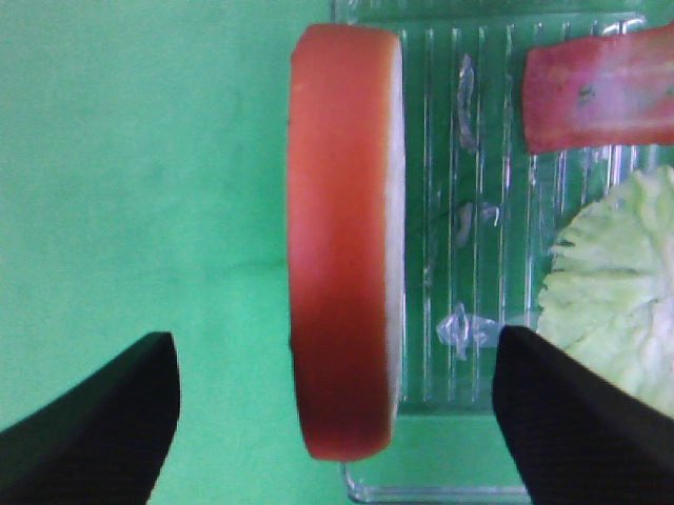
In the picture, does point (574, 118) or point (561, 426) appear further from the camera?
point (574, 118)

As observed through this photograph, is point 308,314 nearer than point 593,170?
Yes

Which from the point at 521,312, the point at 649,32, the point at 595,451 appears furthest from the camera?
the point at 521,312

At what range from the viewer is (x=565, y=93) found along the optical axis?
211 mm

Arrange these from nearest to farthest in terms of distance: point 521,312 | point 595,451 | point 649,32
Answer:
point 595,451, point 649,32, point 521,312

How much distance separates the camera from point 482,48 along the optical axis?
213 millimetres

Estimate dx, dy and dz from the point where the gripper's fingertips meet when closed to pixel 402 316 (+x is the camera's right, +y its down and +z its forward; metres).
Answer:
(0.031, 0.007, 0.113)

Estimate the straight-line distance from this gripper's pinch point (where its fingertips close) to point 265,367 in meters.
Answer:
0.130

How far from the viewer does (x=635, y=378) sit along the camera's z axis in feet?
0.711

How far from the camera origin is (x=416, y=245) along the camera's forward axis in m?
0.228

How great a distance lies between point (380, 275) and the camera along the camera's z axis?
95 millimetres

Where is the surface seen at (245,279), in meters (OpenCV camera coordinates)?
(-0.040, 0.022, 0.235)

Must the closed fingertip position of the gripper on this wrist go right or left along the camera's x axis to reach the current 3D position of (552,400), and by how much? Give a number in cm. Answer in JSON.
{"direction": "right", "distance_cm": 3.9}

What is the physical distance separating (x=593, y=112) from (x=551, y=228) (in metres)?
0.050

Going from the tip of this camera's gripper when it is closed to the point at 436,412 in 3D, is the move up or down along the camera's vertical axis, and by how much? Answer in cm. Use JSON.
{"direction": "down", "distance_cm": 5.4}

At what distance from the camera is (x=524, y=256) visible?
0.227 meters

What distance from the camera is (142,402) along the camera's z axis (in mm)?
99

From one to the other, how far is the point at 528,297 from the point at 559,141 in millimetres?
68

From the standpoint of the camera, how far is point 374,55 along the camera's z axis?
0.325 feet

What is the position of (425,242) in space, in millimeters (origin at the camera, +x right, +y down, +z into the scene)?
(40, 6, 228)

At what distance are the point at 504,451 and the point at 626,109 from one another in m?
0.161

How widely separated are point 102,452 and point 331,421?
4.2 centimetres

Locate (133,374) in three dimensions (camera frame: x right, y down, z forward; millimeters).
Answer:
(-37, 26, 95)

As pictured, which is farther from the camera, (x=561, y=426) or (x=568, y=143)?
(x=568, y=143)

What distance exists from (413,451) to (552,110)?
0.165 meters

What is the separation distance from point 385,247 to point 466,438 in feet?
0.605

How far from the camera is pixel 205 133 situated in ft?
0.734
